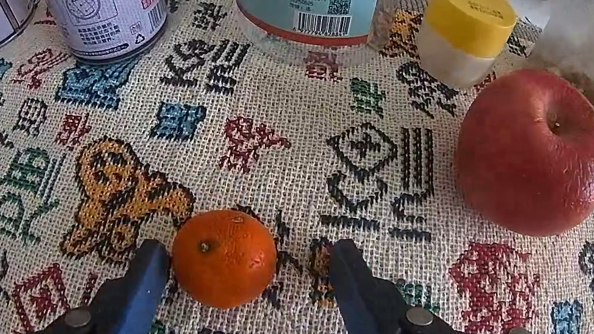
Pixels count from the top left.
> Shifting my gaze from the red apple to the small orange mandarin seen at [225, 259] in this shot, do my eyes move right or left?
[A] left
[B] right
[A] left
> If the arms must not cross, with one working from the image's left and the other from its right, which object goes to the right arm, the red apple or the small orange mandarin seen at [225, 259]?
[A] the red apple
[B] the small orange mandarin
[A] the red apple
